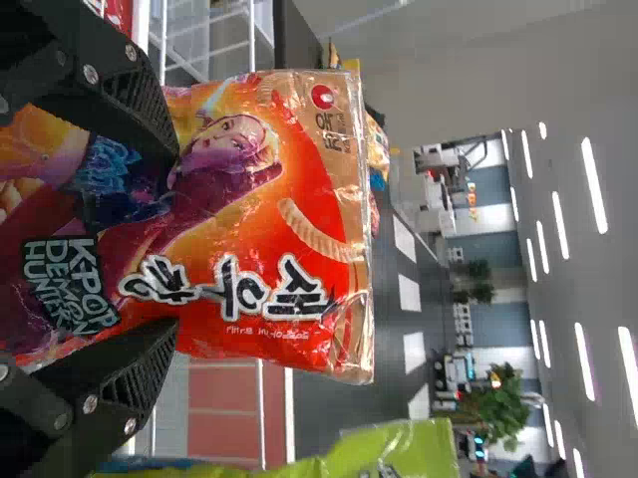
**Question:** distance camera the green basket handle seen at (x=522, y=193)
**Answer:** This photo doesn't show any green basket handle.

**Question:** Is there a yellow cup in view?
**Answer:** No.

